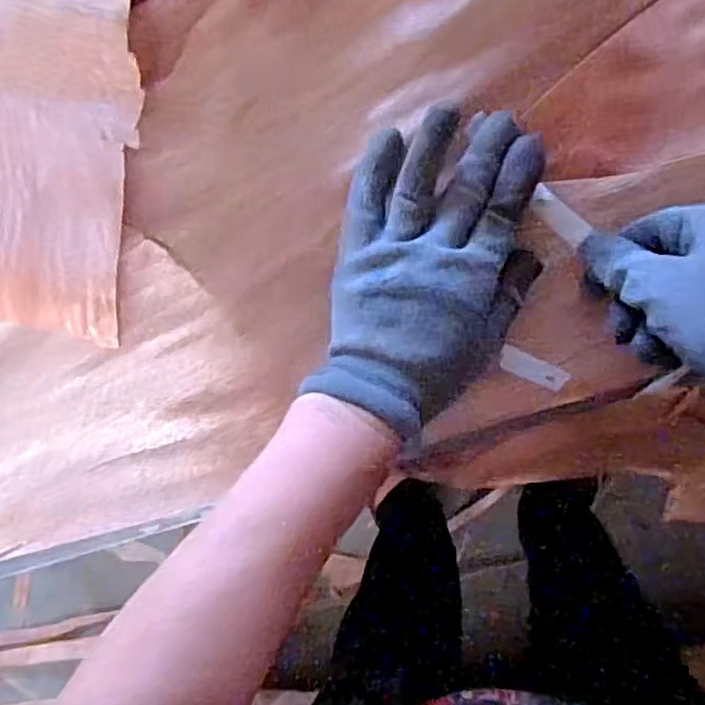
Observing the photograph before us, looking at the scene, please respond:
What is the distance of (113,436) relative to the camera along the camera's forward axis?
0.44 metres

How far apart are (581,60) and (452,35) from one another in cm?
6.5

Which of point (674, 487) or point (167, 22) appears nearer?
point (167, 22)

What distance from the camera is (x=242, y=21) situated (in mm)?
359

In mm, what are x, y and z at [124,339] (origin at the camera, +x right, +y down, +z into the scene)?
(-131, -8, 412)

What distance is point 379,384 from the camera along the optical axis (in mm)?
344

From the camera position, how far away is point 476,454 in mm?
1164

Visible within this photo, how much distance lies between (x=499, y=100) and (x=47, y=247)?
0.26 metres

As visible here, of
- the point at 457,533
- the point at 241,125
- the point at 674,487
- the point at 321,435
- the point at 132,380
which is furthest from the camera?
the point at 457,533

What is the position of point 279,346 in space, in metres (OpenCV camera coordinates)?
(-0.042, -0.004, 0.408)

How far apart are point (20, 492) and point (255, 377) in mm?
176

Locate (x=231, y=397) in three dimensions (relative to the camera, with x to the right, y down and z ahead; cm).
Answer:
(-7.1, 2.7, 42.0)

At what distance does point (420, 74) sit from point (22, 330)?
26.8cm

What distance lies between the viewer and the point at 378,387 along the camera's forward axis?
13.53 inches

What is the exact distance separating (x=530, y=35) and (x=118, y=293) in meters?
0.26

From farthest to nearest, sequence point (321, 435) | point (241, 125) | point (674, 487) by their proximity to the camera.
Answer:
point (674, 487) > point (241, 125) > point (321, 435)

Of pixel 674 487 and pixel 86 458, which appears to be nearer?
pixel 86 458

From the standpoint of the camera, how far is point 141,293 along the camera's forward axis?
0.40 m

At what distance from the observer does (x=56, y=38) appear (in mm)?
358

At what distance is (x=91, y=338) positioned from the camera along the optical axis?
16.16 inches

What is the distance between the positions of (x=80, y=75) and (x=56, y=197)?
0.07m

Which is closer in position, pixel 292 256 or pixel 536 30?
pixel 536 30

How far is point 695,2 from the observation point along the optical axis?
34.1 cm
